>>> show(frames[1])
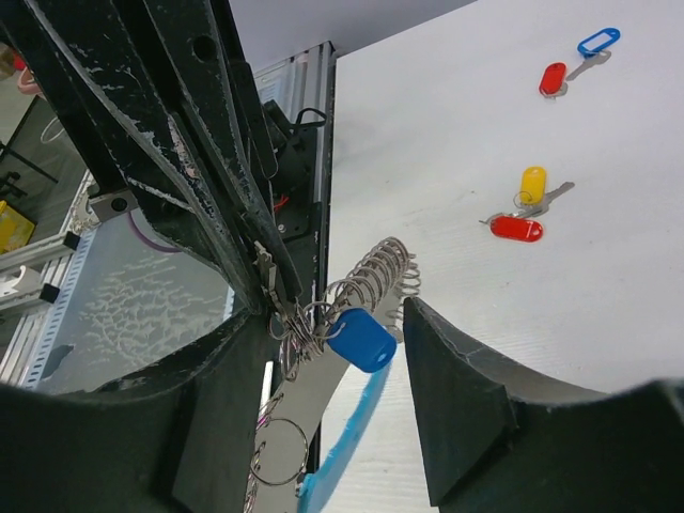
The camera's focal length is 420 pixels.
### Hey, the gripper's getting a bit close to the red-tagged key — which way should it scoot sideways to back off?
Left

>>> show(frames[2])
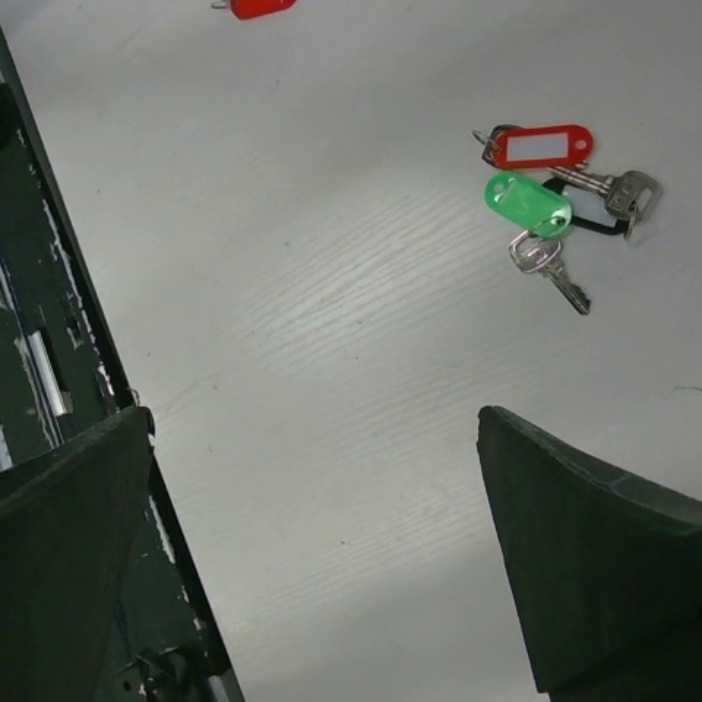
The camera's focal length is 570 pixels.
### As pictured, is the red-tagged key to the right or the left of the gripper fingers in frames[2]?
Right

